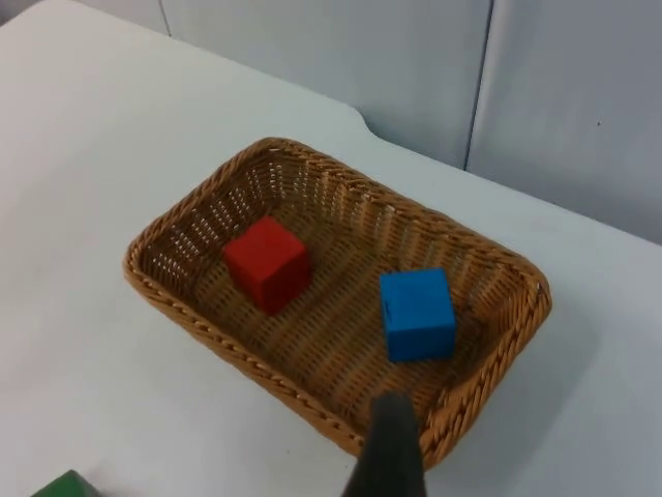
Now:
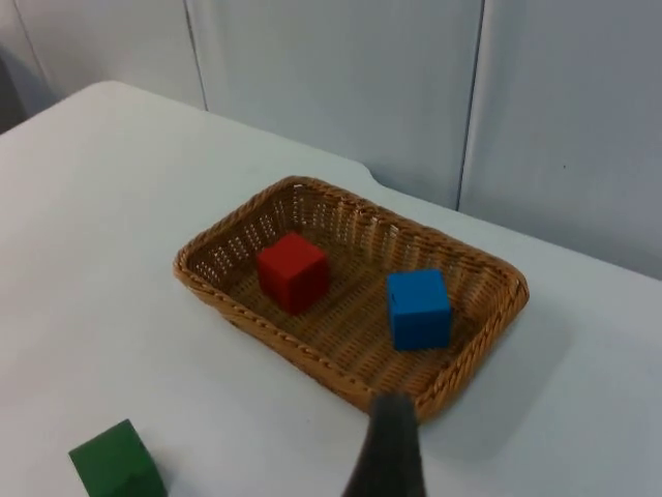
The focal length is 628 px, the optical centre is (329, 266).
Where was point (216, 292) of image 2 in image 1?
[174, 302]
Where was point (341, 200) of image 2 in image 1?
[326, 170]
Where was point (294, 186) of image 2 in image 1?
[270, 151]
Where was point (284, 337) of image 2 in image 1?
[255, 363]
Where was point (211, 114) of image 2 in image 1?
[175, 41]
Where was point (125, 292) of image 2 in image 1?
[75, 283]
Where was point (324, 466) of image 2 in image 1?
out of view
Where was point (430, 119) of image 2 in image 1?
[435, 60]
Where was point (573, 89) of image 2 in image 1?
[617, 32]
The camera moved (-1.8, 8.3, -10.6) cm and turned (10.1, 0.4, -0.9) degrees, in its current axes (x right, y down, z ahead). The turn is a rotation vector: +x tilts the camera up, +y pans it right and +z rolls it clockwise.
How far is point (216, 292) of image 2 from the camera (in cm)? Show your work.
Same point in image 1: (174, 302)
Lens distortion: small
With the camera's turn undone = (174, 302) rotated by (-10.1, -0.4, 0.9) degrees = (164, 413)
Parallax in y = 413 − 292 = 121 px
Pixels from centre = 413 − 266 = 147 px
Depth = (focal length × move down − pixels from centre × move ahead) / parallax = (628 × 8.3 − 147 × (-10.6)) / 121 = (5212.4 − (-1558.2)) / 121 = 6770.6 / 121 = 56.0 cm
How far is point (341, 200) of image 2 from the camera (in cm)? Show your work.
Same point in image 1: (326, 170)
Lens distortion: small
With the camera's turn undone = (326, 170) rotated by (-10.1, -0.4, 0.9) degrees = (322, 281)
Parallax in y = 281 − 200 = 81 px
Pixels from centre = 281 − 266 = 15 px
Depth = (focal length × move down − pixels from centre × move ahead) / parallax = (628 × 8.3 − 15 × (-10.6)) / 81 = (5212.4 − (-159)) / 81 = 5371.4 / 81 = 66.3 cm
